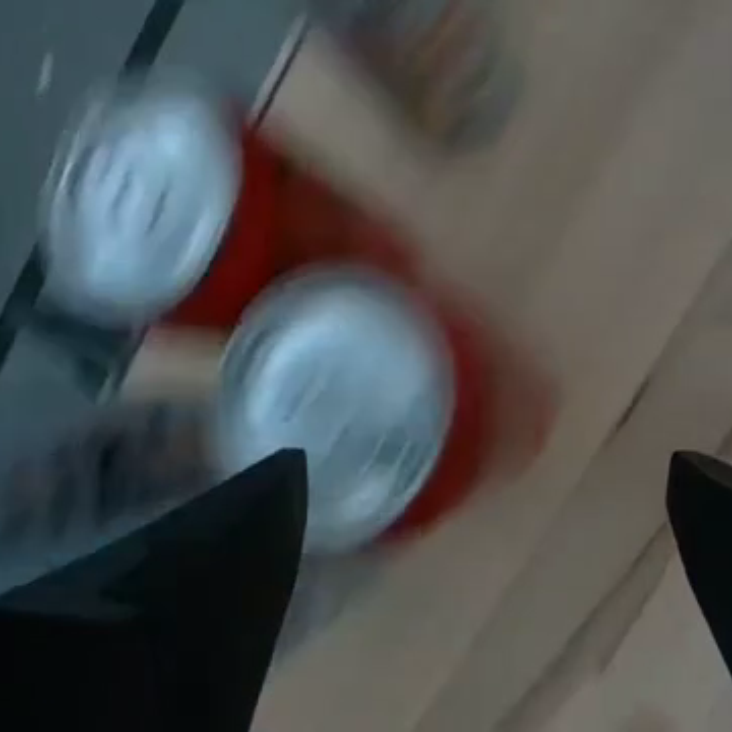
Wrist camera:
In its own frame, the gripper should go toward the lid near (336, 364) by 0.032 metres to the left and 0.011 metres up.
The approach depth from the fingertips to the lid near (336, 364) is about 0.031 metres.
